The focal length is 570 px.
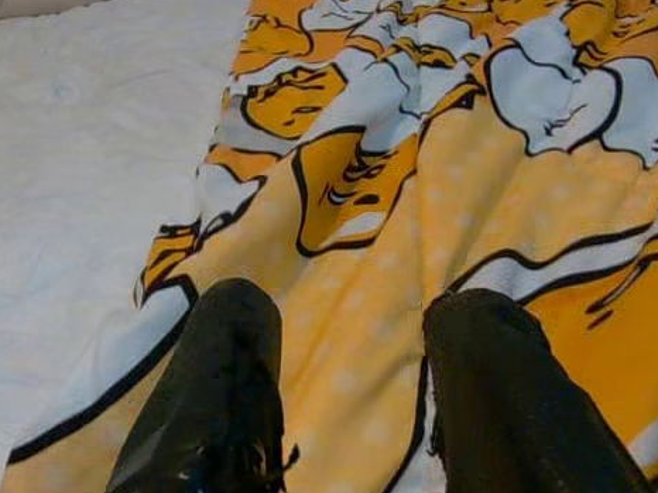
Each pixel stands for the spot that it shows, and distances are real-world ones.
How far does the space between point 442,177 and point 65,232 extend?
0.282 m

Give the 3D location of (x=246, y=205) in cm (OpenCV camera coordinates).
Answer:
(-4.4, -2.1, 30.6)

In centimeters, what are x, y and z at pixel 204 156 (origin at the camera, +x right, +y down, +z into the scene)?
(-10.8, -7.7, 49.4)

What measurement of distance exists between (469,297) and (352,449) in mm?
142

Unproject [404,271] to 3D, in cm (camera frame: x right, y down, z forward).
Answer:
(3.7, 1.3, 28.5)

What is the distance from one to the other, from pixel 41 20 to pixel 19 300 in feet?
3.084

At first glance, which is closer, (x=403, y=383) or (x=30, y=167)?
(x=403, y=383)

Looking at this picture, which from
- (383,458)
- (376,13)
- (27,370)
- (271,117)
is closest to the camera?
(383,458)

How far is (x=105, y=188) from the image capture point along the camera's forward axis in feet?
1.560

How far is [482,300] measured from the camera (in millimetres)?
96

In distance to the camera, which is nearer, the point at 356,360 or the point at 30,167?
the point at 356,360

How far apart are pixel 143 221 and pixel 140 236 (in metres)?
0.022

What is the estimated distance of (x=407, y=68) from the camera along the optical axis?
49.1 cm

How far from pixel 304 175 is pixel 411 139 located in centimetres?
9.7

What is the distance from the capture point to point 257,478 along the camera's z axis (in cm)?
6.5

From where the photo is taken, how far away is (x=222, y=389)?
68 mm

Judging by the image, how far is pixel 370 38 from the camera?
1.957 feet

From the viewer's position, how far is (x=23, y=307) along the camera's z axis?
0.359 m

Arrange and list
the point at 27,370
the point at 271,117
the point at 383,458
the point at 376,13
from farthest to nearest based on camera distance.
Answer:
the point at 376,13 → the point at 271,117 → the point at 27,370 → the point at 383,458

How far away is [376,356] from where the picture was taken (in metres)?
0.250

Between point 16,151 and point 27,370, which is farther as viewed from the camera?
point 16,151

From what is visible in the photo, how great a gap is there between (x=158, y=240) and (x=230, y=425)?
0.918 feet

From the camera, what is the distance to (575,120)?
0.397 metres
